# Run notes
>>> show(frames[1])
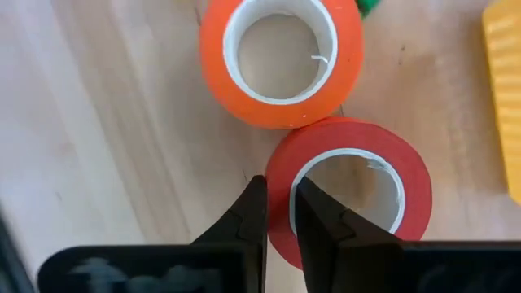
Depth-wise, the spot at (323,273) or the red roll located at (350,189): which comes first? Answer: The spot at (323,273)
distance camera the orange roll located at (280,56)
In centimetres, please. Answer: 12.1 centimeters
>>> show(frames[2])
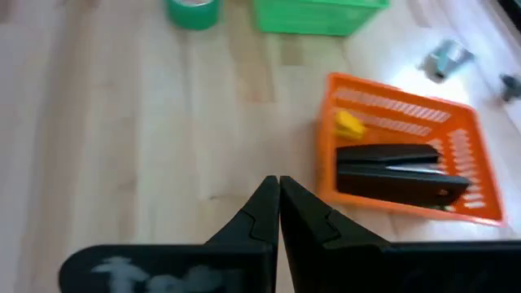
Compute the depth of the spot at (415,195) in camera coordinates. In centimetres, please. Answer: 22.3 centimeters
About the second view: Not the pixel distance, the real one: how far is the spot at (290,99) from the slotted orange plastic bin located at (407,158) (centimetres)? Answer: 12.4 centimeters
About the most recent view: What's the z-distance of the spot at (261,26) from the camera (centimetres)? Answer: 30.0 centimeters
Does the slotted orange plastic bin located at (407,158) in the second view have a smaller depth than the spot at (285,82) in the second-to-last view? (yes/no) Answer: No
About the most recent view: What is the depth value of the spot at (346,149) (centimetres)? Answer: 23.2 centimeters
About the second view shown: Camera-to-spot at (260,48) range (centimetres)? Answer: 29.6 centimeters
